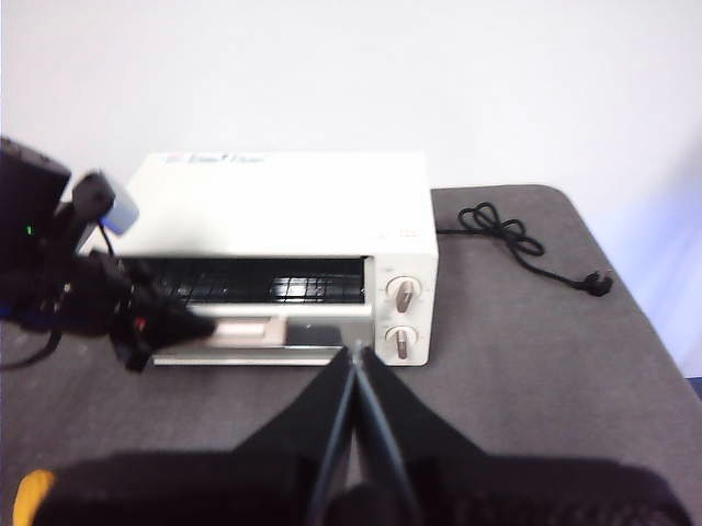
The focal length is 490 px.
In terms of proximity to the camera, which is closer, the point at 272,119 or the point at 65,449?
the point at 65,449

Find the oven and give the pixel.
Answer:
[280,192]

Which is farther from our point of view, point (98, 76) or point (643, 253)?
point (643, 253)

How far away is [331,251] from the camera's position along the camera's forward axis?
1.602 feet

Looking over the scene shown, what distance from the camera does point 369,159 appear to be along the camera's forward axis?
2.063 feet

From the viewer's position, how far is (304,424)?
0.09 meters

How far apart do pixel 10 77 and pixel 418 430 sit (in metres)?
0.96

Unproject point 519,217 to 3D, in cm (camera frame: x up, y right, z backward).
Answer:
(7.8, 28.2, -87.5)

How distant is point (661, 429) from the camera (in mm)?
558

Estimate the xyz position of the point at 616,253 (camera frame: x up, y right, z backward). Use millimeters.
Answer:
(17, 558, -1078)

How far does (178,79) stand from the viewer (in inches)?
31.65

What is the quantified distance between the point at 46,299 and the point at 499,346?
0.51 metres

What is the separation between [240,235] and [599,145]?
2.307 feet

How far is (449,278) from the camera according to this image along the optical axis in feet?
2.47

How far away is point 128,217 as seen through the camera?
0.41 metres

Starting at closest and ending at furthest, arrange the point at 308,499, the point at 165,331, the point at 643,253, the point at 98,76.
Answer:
the point at 308,499
the point at 165,331
the point at 98,76
the point at 643,253

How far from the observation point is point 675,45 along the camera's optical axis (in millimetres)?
784

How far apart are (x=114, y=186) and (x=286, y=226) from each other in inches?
6.90
